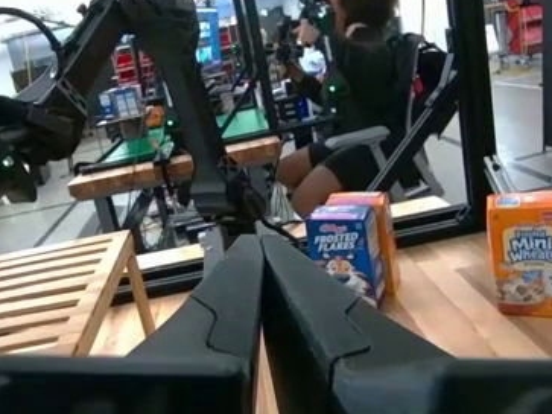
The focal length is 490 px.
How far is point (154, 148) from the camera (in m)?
1.99
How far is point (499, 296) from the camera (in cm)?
52.8
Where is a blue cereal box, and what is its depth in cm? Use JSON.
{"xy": [342, 224], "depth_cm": 56.8}
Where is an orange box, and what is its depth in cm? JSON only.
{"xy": [531, 219], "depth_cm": 49.5}
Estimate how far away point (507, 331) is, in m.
0.50
